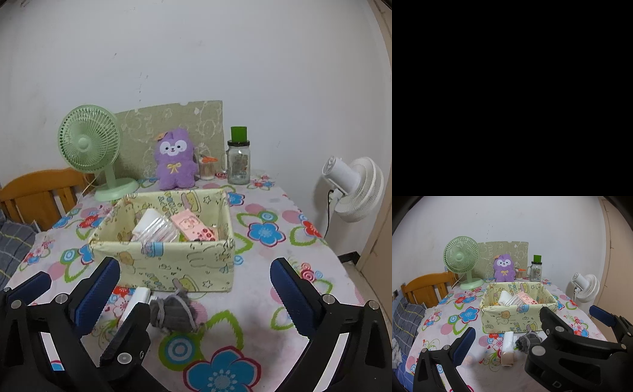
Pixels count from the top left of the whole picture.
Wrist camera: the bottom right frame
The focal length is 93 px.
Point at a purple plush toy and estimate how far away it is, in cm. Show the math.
Pixel: (504, 268)
Opposite edges: (493, 269), (514, 267)
Size in pixels = sqrt((514 - 493)**2 + (269 - 267)**2) = 21 px
Real size ~ 13.5 cm
Distance from the camera = focal length * real size / size in pixels = 93 * 13.5 / 21 = 59.8 cm
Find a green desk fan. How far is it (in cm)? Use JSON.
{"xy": [462, 262], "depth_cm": 40.2}
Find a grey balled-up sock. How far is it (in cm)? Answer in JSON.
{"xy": [527, 342], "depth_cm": 19.1}
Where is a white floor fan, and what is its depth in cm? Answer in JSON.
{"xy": [586, 288], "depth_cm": 61.3}
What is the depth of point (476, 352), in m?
0.20
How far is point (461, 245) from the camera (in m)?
0.35
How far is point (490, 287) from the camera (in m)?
0.31
